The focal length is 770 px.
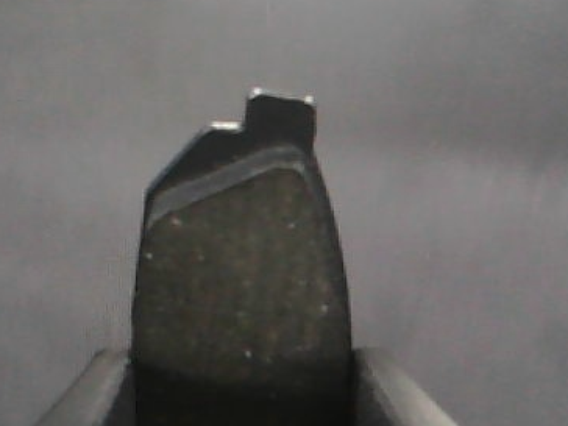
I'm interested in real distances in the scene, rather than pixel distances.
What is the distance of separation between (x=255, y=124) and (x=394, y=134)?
56.7cm

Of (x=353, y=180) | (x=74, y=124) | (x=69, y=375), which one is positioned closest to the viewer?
(x=69, y=375)

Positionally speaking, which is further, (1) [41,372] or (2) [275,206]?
(1) [41,372]

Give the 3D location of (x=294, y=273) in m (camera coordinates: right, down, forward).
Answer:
(0.001, 0.009, 0.118)

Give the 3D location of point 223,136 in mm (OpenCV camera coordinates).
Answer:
(-10, -12, 124)

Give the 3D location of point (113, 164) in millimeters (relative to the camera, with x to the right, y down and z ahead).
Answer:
(-143, -40, 636)

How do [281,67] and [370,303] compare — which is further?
[281,67]

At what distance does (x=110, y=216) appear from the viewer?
22.94 inches

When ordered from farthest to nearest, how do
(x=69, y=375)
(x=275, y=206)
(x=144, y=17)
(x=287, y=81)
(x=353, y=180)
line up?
1. (x=144, y=17)
2. (x=287, y=81)
3. (x=353, y=180)
4. (x=69, y=375)
5. (x=275, y=206)

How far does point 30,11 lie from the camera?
86.8 centimetres

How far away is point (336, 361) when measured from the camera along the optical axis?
11.8 centimetres

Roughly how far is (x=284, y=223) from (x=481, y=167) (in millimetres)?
551

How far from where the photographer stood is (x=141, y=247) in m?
0.12

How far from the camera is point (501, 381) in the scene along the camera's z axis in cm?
47.0

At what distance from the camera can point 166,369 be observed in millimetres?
119

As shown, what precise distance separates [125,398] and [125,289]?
1.399 ft

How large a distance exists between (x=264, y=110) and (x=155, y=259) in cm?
2.9

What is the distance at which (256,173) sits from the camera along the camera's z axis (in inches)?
4.56

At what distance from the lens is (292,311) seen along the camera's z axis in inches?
4.64

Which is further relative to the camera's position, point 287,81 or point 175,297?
point 287,81

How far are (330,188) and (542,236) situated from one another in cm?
15.9

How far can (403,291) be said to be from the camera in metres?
0.53

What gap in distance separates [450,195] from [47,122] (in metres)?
0.35
